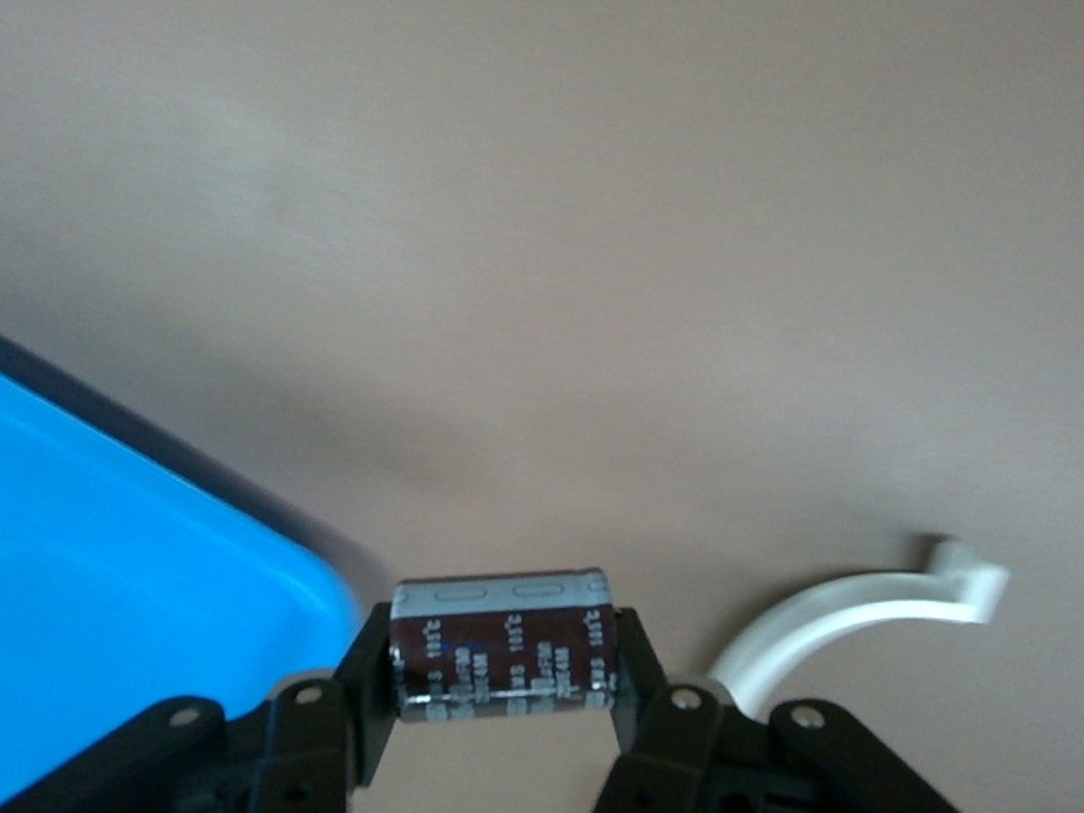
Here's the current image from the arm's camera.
Q: What is the real-world size of the small dark cylindrical capacitor at its longest?
a: 10.6 centimetres b: 4.8 centimetres c: 3.2 centimetres d: 7.1 centimetres
A: b
Q: Planning a pinch grasp on the small dark cylindrical capacitor: how wide is it?
a: 16.5 centimetres b: 9.2 centimetres c: 2.9 centimetres d: 5.2 centimetres
A: c
Q: Compare the depth of the blue tray and the small dark cylindrical capacitor. Which is farther?
a: the blue tray b: the small dark cylindrical capacitor
A: a
Q: Distance between the blue tray located at 148,593 and the small dark cylindrical capacitor located at 483,644 please
a: 40.0 centimetres b: 21.4 centimetres c: 11.4 centimetres
A: b
